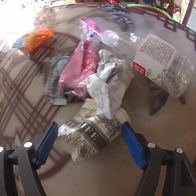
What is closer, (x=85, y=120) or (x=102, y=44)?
(x=85, y=120)

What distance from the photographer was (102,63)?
131 millimetres

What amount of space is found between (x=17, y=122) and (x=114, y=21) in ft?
1.16

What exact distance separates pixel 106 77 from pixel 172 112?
0.403ft

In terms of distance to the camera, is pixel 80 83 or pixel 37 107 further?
pixel 37 107

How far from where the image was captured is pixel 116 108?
11.2 cm

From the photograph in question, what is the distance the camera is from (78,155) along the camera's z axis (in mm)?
103

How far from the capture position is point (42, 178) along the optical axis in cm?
13.5

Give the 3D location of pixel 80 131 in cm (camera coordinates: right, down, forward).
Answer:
(-1.7, 3.4, 10.2)

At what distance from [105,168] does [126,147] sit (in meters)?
0.04

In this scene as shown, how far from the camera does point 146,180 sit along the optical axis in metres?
0.04

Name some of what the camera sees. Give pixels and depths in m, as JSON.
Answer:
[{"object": "crumpled white paper wad", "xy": [107, 87], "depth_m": 0.110}, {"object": "pink foil wrapper", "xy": [79, 66], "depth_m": 0.174}, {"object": "crumpled black-and-white printed paper cup", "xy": [91, 135], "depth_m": 0.102}]

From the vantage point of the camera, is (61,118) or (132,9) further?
(132,9)

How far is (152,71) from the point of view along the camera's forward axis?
131mm

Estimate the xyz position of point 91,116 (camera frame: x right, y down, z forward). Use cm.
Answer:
(-0.7, 2.0, 11.6)

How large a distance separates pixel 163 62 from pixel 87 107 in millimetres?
116

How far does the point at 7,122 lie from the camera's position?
190mm

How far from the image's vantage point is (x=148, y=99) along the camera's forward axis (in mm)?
155
